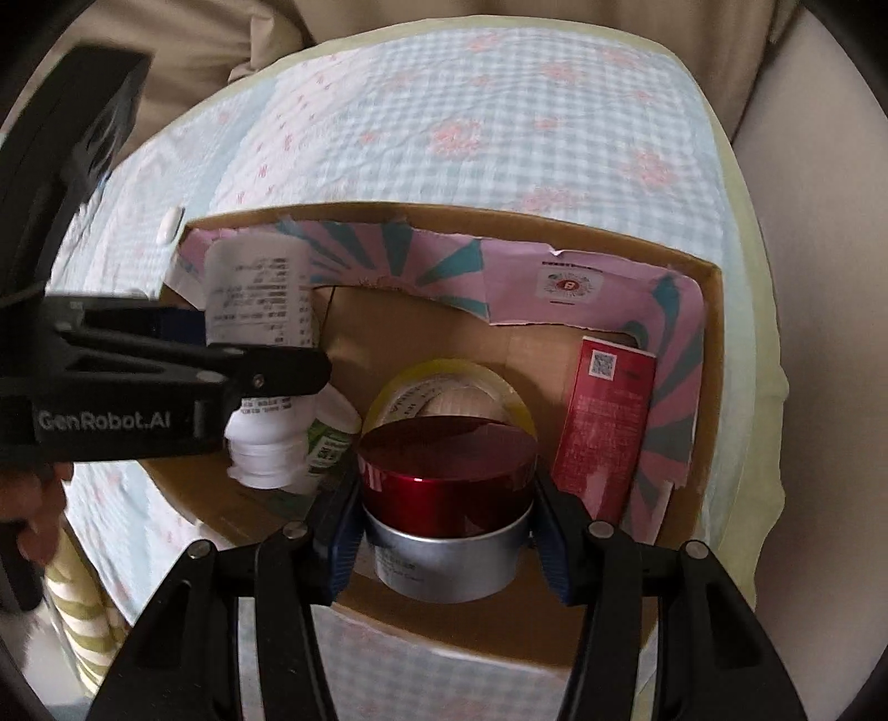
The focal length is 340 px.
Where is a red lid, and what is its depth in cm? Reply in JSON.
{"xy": [439, 476], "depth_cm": 7.9}
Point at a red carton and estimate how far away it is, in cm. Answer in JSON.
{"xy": [605, 421], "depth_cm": 14.4}
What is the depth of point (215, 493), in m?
0.160
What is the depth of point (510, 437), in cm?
10.5
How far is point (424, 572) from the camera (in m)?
0.080
